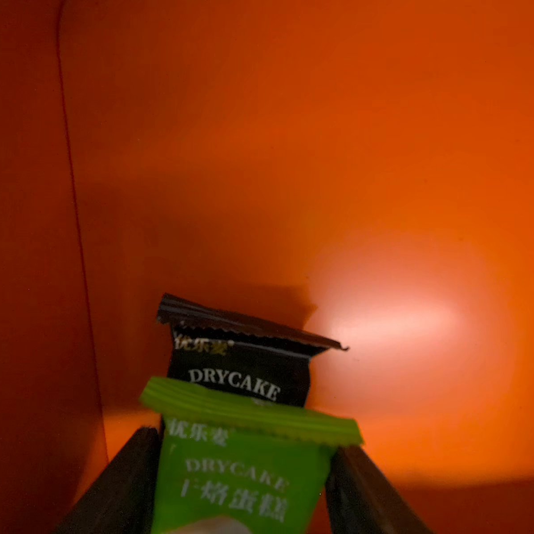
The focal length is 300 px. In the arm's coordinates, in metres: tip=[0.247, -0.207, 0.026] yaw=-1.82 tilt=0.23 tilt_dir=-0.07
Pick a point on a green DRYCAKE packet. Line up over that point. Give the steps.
Green DRYCAKE packet: pixel (248, 451)
Where the gripper would land: (233, 437)
Offset right in the image ≈ 0.005 m
Offset up in the image ≈ 0.013 m (measured parallel to the ground, though from here the point appears below the landing spot)
Image right, in the arm's axes = (cos(yaw), sin(yaw)) = (cos(-1.82), sin(-1.82)) = (-0.247, -0.969)
Image up, in the arm's axes = (-sin(yaw), cos(yaw)) = (0.969, -0.247)
Move = offset right × image right + offset up × image up = 0.005 × (-0.247, -0.969) + 0.013 × (0.969, -0.247) = (0.011, -0.008) m
Goal = tip + move = (0.247, -0.207) + (0.011, -0.008) = (0.258, -0.215) m
Length of the move = √(0.011² + (-0.008)²) = 0.014 m
Lined up before moving (within 0.02 m)? 0.014 < 0.02, so yes
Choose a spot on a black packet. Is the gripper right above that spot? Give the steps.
Black packet: pixel (236, 353)
Where the gripper would land: (233, 437)
Offset right in the image ≈ 0.002 m
Offset up in the image ≈ 0.029 m
Image right, in the arm's axes = (cos(yaw), sin(yaw)) = (cos(-1.82), sin(-1.82)) = (-0.247, -0.969)
Image up, in the arm's axes = (-sin(yaw), cos(yaw)) = (0.969, -0.247)
Move = offset right × image right + offset up × image up = 0.002 × (-0.247, -0.969) + 0.029 × (0.969, -0.247) = (0.028, -0.009) m
Goal = tip + move = (0.247, -0.207) + (0.028, -0.009) = (0.275, -0.216) m
Length of the move = √(0.028² + (-0.009)²) = 0.029 m
Lined up (within 0.02 m)? 0.029 ≥ 0.02, so no
